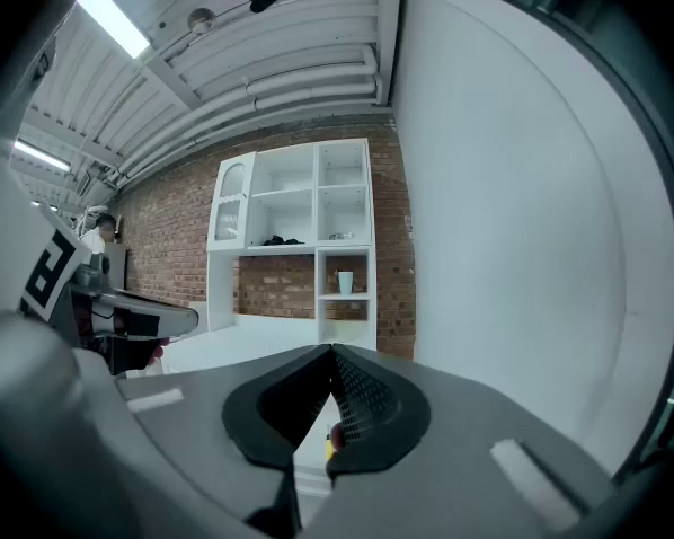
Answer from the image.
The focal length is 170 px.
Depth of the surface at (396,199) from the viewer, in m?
1.164 meters
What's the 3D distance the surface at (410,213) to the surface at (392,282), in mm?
516 millimeters
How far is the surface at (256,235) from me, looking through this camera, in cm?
100.8 centimeters
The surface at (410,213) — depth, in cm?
114.6 centimeters
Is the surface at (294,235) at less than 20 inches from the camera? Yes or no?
No
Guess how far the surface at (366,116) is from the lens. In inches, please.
48.8 inches
